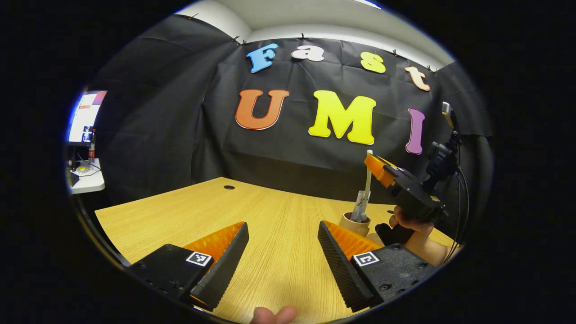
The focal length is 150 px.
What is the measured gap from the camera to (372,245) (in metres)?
0.084

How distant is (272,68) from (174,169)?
0.905 m

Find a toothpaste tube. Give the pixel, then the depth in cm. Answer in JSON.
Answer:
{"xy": [361, 206], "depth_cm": 28.9}

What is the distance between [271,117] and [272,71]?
37.6 cm

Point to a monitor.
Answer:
[83, 117]

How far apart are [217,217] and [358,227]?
1.193 ft

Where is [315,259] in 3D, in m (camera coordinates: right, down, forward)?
(0.059, 0.226, 0.239)

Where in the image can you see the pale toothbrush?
(368, 177)

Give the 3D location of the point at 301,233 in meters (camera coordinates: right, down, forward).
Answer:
(0.038, 0.207, 0.347)

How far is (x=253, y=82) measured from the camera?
745 mm

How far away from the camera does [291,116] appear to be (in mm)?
718

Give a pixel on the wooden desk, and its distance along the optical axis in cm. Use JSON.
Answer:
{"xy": [252, 216], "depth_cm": 40.3}

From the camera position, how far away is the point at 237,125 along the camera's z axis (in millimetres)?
753

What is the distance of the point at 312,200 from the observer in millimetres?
653

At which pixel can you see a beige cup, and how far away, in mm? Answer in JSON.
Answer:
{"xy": [354, 223], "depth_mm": 267}

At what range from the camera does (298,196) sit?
0.683m

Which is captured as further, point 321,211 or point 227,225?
point 321,211

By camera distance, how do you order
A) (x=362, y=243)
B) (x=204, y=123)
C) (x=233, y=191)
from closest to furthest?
(x=362, y=243) → (x=233, y=191) → (x=204, y=123)

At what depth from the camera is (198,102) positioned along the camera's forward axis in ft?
2.176

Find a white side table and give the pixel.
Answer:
[87, 180]

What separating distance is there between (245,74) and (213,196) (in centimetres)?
86.2

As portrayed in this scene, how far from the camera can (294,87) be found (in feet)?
2.338

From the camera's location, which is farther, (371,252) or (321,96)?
(321,96)
